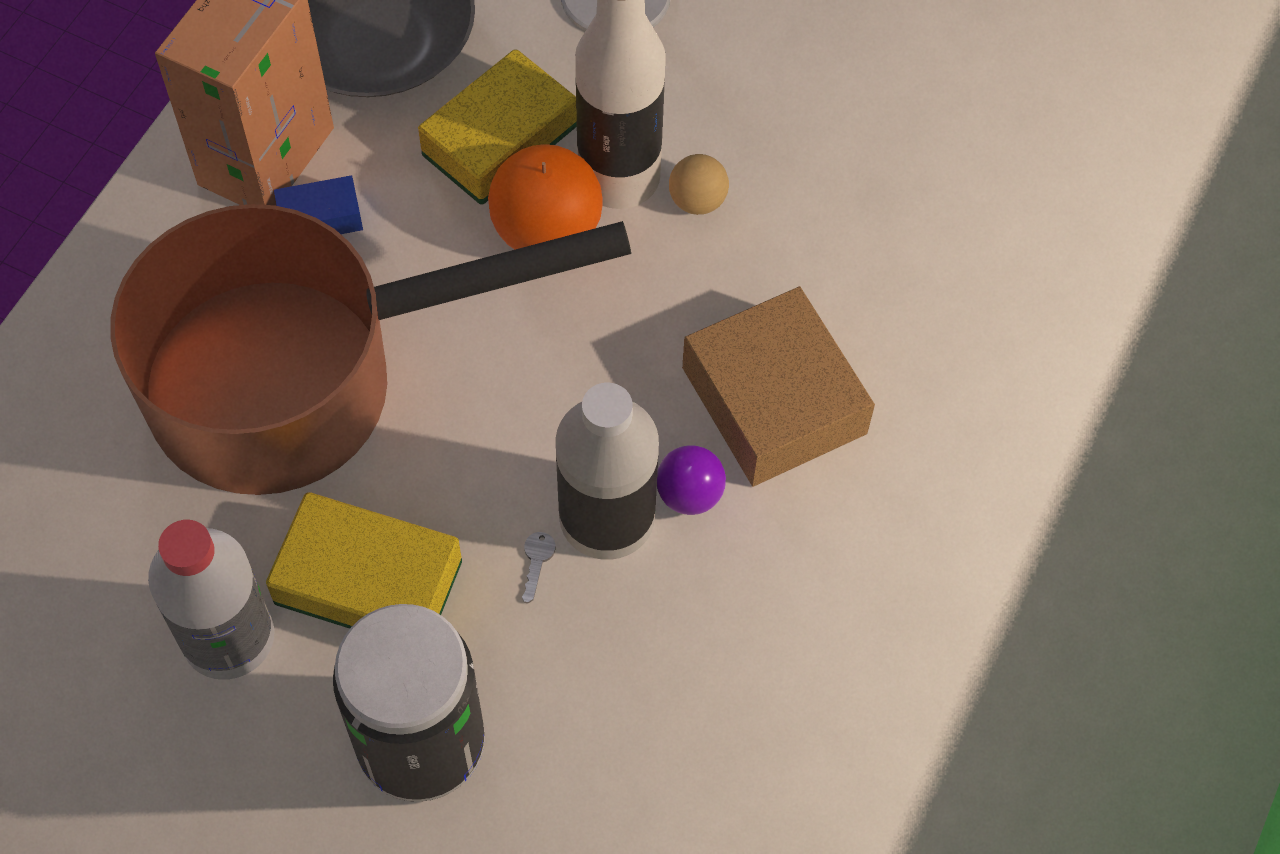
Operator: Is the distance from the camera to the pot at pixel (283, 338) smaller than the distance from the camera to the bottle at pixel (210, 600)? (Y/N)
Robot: N.
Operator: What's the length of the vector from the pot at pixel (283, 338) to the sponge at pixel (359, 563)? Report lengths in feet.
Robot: 0.6
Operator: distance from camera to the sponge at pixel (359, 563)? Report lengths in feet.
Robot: 4.2
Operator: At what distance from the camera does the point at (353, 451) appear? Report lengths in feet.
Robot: 4.4
